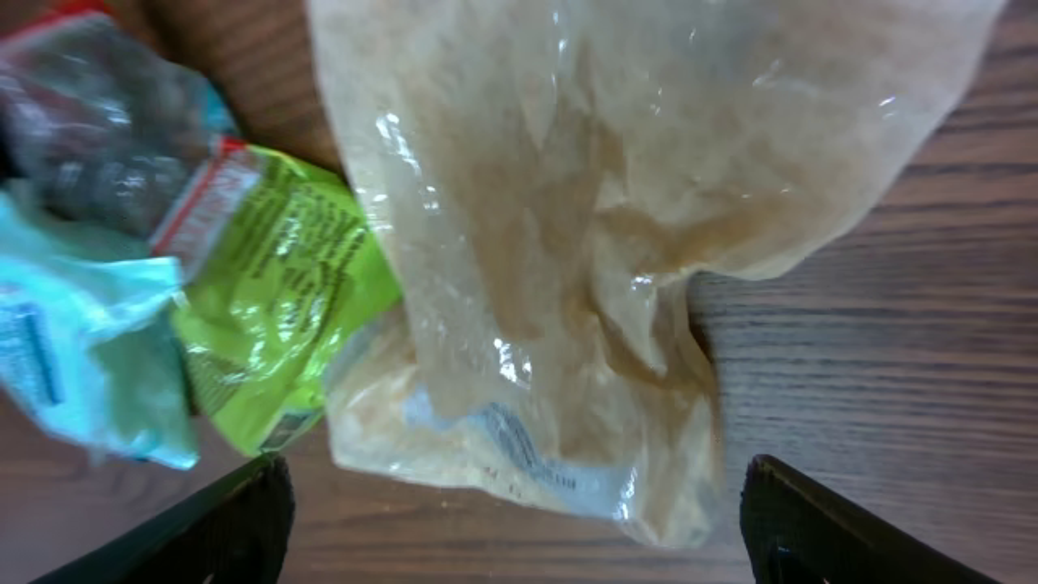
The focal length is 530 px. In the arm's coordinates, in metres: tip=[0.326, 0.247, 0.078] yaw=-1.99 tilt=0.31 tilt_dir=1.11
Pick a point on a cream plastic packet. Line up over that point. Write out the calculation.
Cream plastic packet: at (604, 146)
Going straight down, the gripper lands at: (553, 393)
Offset right in the picture: about 0.004 m
Offset up in the picture: about 0.051 m
Picture right, in the arm's axes = (cos(yaw), sin(yaw)) = (cos(-1.99), sin(-1.99)) = (-0.407, -0.913)
Picture up, in the arm's axes = (-sin(yaw), cos(yaw)) = (0.913, -0.407)
Move = offset right * picture right + offset up * picture up = 0.004 * (-0.407, -0.913) + 0.051 * (0.913, -0.407) = (0.045, -0.024) m
Goal = tip + move = (0.326, 0.247) + (0.045, -0.024) = (0.371, 0.223) m
Length of the move = sqrt(0.045^2 + (-0.024)^2) = 0.051 m
Lined up to begin with (within 0.02 m)? 0.051 >= 0.02, so no
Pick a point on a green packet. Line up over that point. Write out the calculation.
Green packet: at (265, 232)
Going straight down, the gripper lands at: (553, 393)
Offset right in the picture: about -0.103 m
Offset up in the picture: about 0.018 m
Picture right, in the arm's axes = (cos(yaw), sin(yaw)) = (cos(-1.99), sin(-1.99)) = (-0.407, -0.913)
Picture up, in the arm's axes = (-sin(yaw), cos(yaw)) = (0.913, -0.407)
Move = offset right * picture right + offset up * picture up = -0.103 * (-0.407, -0.913) + 0.018 * (0.913, -0.407) = (0.058, 0.087) m
Goal = tip + move = (0.326, 0.247) + (0.058, 0.087) = (0.384, 0.334) m
Length of the move = sqrt(0.058^2 + 0.087^2) = 0.105 m
Lined up to begin with (within 0.02 m)? 0.105 >= 0.02, so no
